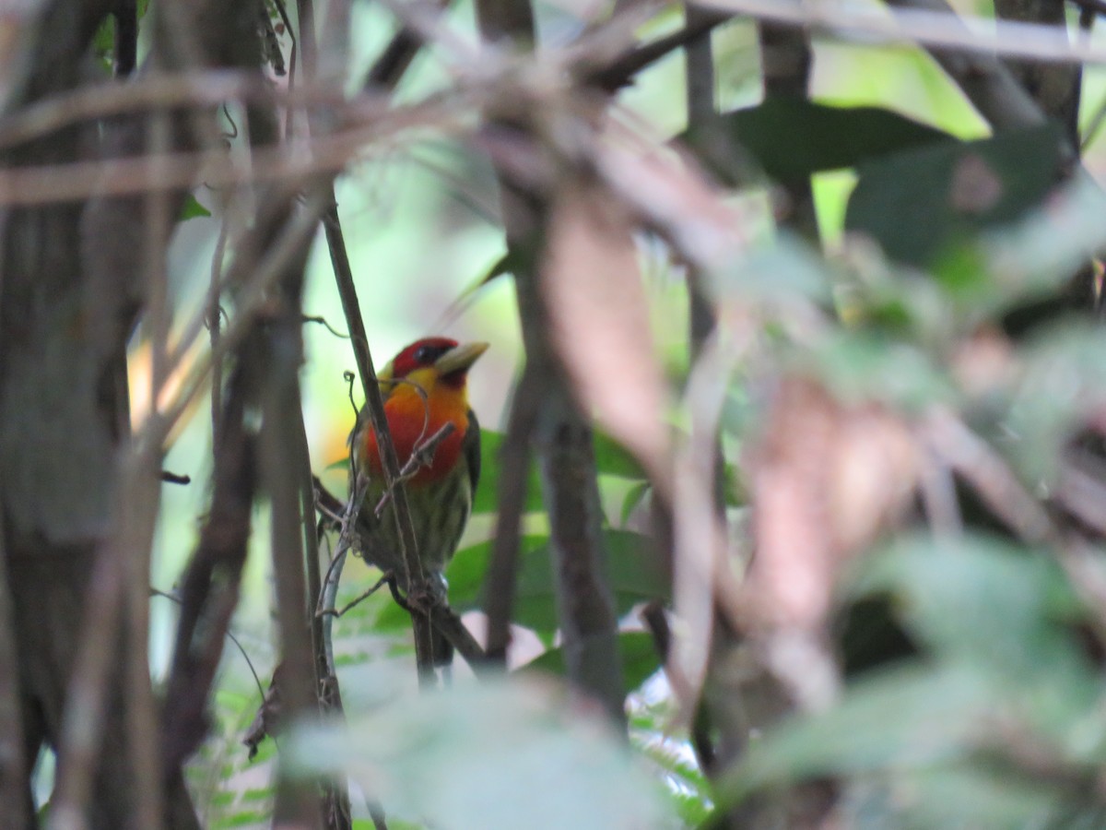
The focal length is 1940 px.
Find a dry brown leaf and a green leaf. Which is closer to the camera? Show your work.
Dry brown leaf: pixel (606, 319), depth ≈ 59.2 cm
Green leaf: pixel (809, 136), depth ≈ 71.2 cm
Compare the depths: 59.2 < 71.2
Answer: dry brown leaf
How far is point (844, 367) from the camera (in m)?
0.547
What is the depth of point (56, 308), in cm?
67.4
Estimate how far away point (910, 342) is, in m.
0.561
